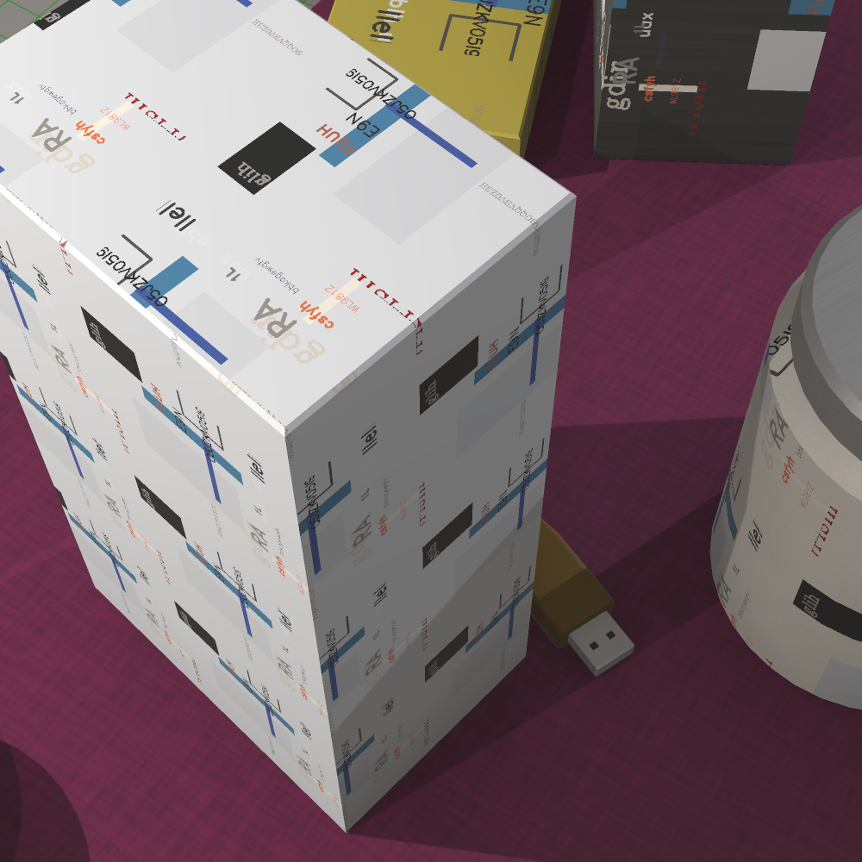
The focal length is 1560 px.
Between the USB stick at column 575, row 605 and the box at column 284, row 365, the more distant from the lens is the USB stick.
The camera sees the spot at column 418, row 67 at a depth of 48.3 centimetres.
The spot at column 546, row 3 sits 49.8 centimetres from the camera.
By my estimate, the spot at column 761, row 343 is 45.1 centimetres from the camera.
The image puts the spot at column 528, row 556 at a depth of 34.8 centimetres.
